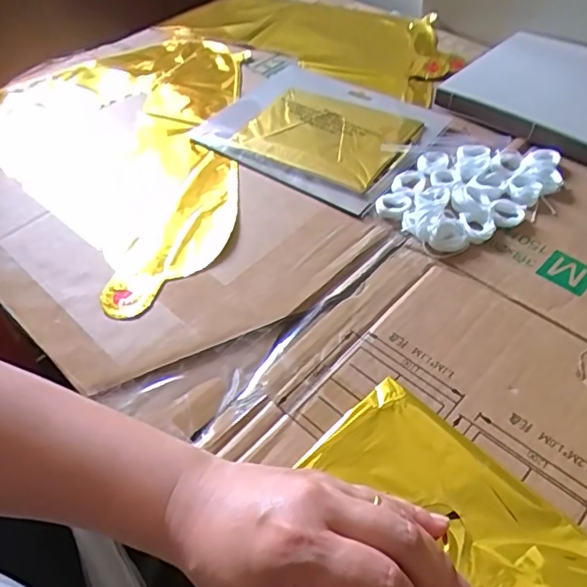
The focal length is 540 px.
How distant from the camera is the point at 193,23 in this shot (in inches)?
30.42

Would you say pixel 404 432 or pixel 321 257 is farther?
pixel 321 257

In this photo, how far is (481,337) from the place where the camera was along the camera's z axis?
359mm

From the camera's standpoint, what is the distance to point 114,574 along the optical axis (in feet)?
1.551

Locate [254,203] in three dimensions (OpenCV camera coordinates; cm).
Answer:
(-3.4, -7.8, 47.1)

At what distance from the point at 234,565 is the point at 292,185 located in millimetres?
326

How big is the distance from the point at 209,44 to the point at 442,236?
484 mm

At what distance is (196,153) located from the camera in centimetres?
52.1

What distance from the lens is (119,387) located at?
348mm

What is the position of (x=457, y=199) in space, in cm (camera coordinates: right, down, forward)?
(13.4, -7.7, 44.4)

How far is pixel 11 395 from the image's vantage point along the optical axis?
270 millimetres

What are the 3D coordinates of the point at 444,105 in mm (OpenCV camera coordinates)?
(156, -194, 561)

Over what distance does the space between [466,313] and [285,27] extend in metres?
0.549

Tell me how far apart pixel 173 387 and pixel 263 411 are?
0.063 m

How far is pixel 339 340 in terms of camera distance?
36.6 cm

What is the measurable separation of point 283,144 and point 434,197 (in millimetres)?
152

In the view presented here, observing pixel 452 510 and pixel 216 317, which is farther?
pixel 216 317

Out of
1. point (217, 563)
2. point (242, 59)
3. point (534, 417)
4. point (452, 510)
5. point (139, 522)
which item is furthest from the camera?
point (242, 59)

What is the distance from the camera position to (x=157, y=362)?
358mm

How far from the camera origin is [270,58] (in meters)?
0.681

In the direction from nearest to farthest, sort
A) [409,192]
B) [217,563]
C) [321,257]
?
[217,563] → [321,257] → [409,192]

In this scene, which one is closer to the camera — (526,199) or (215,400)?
(215,400)

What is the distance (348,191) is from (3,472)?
0.326m
